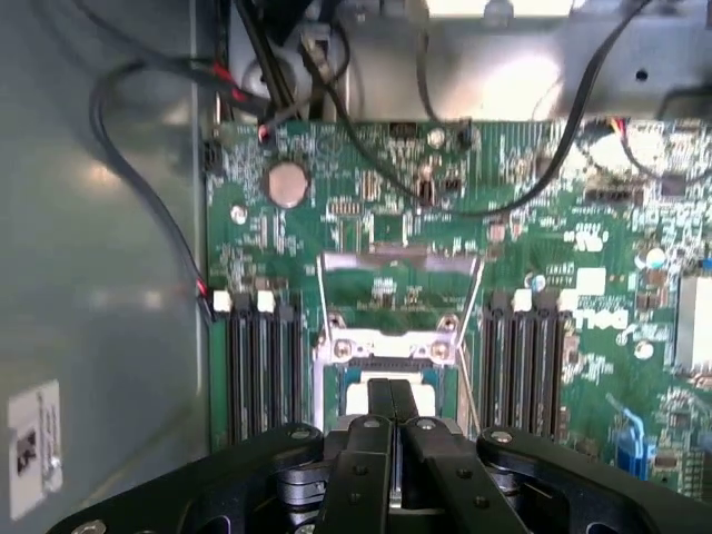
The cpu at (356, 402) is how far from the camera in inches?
The cpu at (356, 402) has a depth from the camera of 8.3 in.

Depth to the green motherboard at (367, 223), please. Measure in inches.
The z-distance from the camera to the green motherboard at (367, 223) is 8.4 in.

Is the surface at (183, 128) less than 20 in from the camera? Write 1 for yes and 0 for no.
1

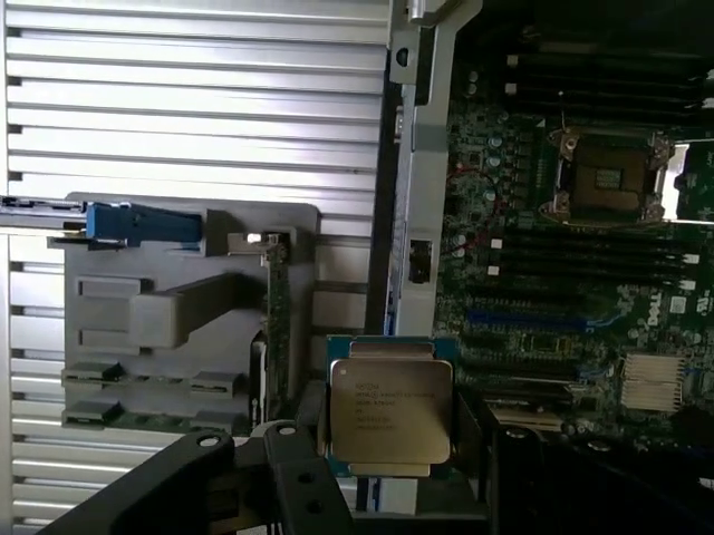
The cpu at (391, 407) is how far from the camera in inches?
The cpu at (391, 407) has a depth from the camera of 5.5 in.

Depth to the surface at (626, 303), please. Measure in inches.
The z-distance from the camera to the surface at (626, 303) is 13.9 in.

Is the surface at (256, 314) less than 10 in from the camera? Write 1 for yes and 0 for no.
0

